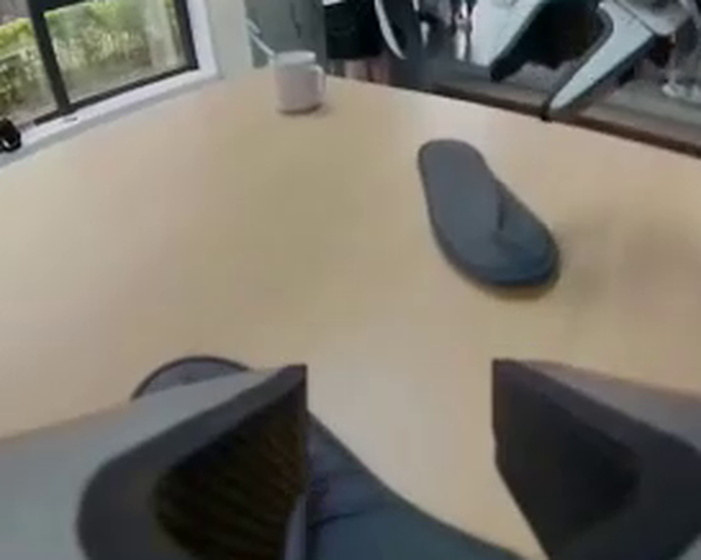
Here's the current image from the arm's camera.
Input: Depth to the surface at (442, 165), please.
1. 426 millimetres 2. 821 millimetres
Output: 1
Input: Distance from the surface at (29, 314) to the surface at (294, 140)?
1. 142 millimetres 2. 239 millimetres 3. 676 millimetres 4. 402 millimetres
Output: 4
Input: Which one's nearer, the surface at (29, 314) or the surface at (668, 109)?
1. the surface at (29, 314) 2. the surface at (668, 109)
Output: 1
Input: Judging from the image, how far is the surface at (111, 34) from the surface at (573, 306)?
1. 1501 millimetres 2. 9154 millimetres 3. 2743 millimetres 4. 5011 millimetres
Output: 3
Input: Tell me if the surface at (111, 34) is farther away than the surface at (294, 140).
1. No 2. Yes
Output: 2
Input: From where the camera stands, is the surface at (573, 306) or the surface at (453, 50) closer?
1. the surface at (573, 306) 2. the surface at (453, 50)
Output: 1
